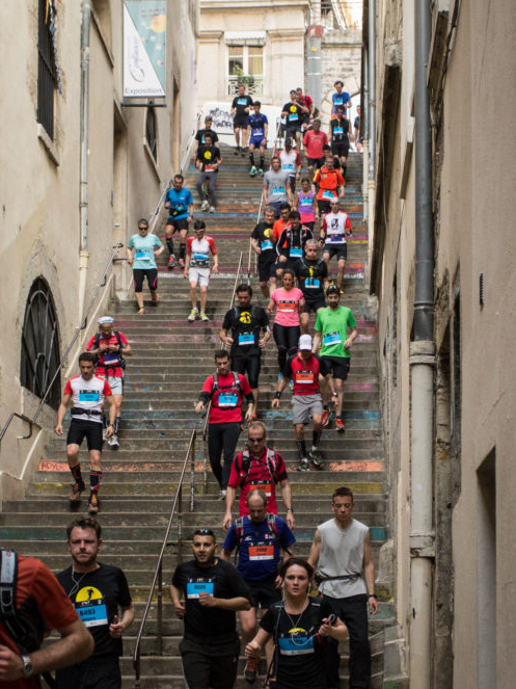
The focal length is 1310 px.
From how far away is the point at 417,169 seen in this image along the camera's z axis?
9494 mm

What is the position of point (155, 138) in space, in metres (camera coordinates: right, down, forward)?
(-2.42, -4.84, 30.73)

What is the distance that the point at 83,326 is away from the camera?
782 inches

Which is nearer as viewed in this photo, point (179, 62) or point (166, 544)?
point (166, 544)

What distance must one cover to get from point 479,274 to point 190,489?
9.16 m

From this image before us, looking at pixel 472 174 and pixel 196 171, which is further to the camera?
pixel 196 171

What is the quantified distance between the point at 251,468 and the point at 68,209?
8.08m

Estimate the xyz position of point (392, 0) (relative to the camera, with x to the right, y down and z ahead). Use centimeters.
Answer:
(162, -412, 1572)

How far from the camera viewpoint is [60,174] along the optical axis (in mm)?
18704

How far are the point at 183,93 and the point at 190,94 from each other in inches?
92.7

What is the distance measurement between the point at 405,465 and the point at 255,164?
68.8ft

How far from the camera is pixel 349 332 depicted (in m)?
16.9

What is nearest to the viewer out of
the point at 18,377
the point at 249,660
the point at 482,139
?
the point at 482,139

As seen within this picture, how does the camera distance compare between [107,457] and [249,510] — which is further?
[107,457]

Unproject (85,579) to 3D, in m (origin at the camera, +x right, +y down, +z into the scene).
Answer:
(-1.14, 1.55, 8.62)

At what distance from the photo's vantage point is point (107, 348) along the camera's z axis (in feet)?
53.3

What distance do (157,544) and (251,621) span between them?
294 cm

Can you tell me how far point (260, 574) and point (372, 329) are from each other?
30.5 ft

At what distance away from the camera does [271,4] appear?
167 ft

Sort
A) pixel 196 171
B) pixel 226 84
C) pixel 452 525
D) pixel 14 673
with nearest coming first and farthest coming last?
pixel 14 673 → pixel 452 525 → pixel 196 171 → pixel 226 84

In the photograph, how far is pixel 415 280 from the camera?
30.6 feet

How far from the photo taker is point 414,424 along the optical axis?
8682 mm

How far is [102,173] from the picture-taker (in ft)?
73.2
